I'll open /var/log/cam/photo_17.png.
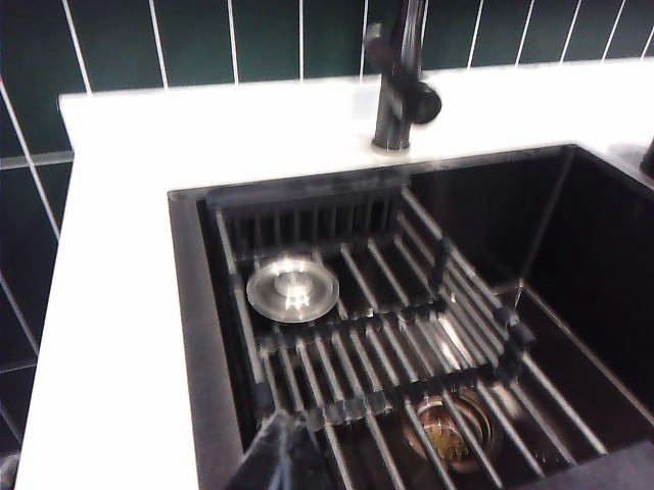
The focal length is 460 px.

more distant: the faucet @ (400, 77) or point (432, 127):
Point (432, 127)
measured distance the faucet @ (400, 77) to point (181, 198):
23.7 centimeters
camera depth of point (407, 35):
48.1 centimeters
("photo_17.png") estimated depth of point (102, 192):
45.1 centimeters
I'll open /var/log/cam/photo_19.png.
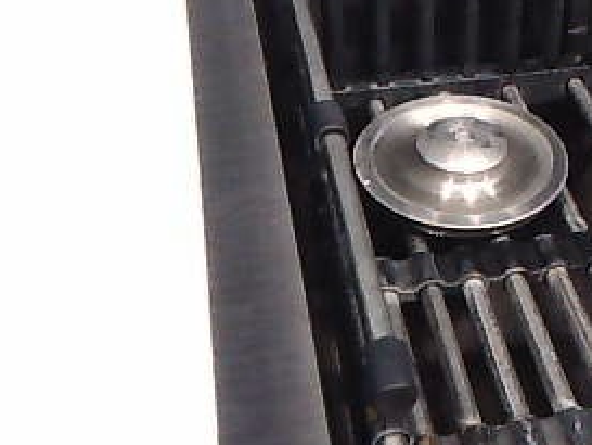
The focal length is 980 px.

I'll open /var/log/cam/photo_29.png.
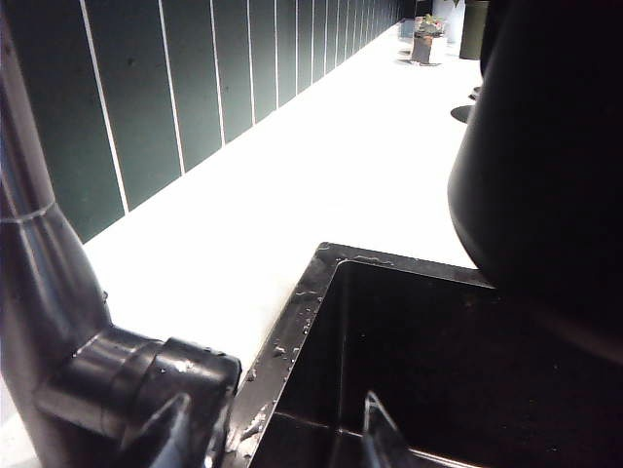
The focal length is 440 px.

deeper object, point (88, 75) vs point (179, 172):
Point (179, 172)
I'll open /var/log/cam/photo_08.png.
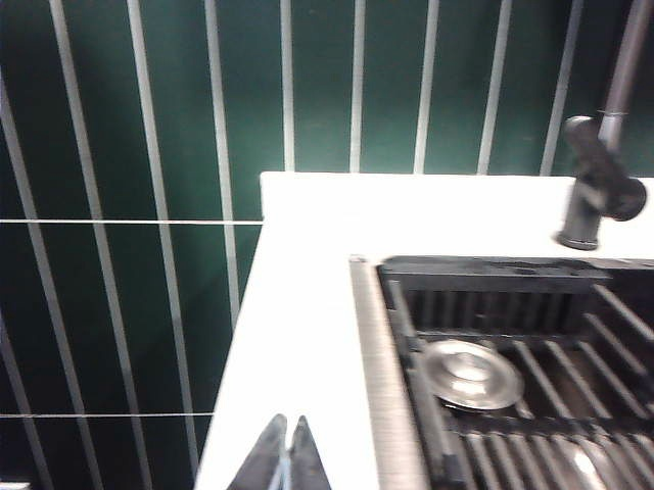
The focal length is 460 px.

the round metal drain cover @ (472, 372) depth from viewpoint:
38.5 centimeters
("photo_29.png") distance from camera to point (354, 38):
95.8 centimeters
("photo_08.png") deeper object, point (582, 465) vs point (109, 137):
Point (109, 137)
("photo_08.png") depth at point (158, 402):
66.4 centimeters
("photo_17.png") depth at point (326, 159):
53.4 centimeters
